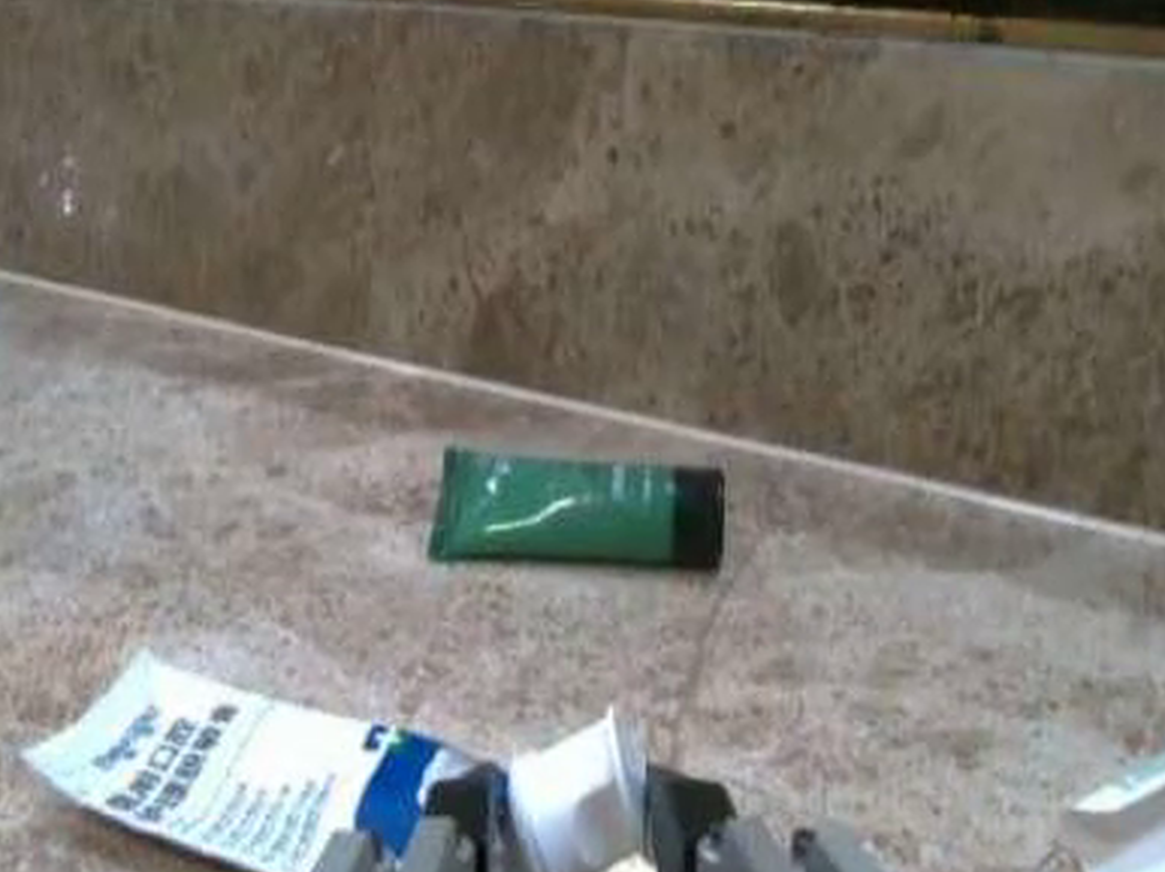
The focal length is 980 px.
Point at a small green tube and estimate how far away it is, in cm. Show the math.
Pixel: (577, 511)
Opposite edges: (437, 503), (724, 517)
Apparent size = √((724 − 437)² + (517 − 503)²) = 287 px
True size ≈ 9.9 cm
Distance = focal length × true size / apparent size = 980 × 9.9 / 287 = 33.8 cm
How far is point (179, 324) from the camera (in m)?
0.500
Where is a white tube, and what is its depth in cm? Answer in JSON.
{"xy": [261, 776], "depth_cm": 25.4}
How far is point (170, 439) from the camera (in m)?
0.408
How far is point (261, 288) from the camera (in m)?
0.486
